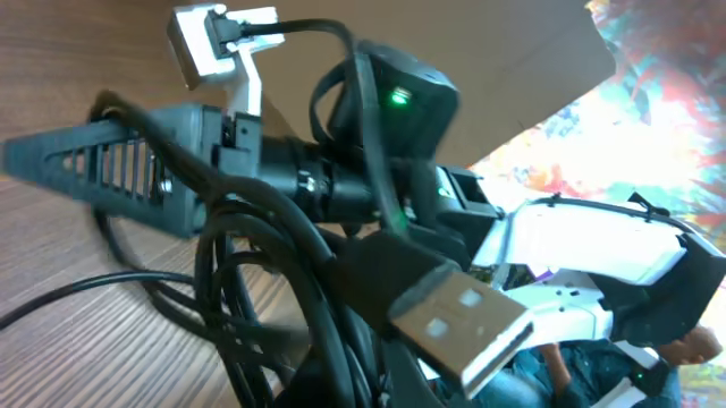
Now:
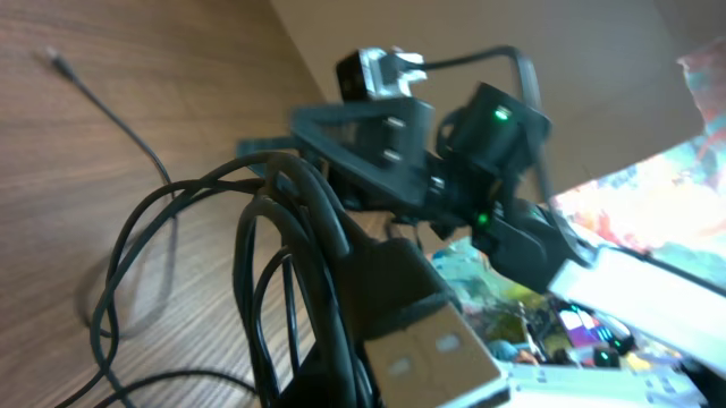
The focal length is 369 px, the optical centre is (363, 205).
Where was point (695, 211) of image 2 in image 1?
[634, 148]
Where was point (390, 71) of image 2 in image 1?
moved
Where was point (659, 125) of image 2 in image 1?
[576, 70]
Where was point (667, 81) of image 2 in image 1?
[577, 26]
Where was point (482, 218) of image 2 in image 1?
moved
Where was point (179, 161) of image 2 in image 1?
hidden
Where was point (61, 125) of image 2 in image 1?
out of view
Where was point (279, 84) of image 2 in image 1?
hidden
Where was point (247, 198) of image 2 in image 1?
hidden
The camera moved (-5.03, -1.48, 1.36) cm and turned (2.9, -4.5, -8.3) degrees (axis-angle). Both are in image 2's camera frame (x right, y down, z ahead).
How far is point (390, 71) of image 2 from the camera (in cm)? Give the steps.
Match in image 1: it moved, so can't triangulate
Depth by eye: about 28.3 cm
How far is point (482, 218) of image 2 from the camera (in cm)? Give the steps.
Match in image 1: it moved, so can't triangulate
Depth by eye: about 30.3 cm
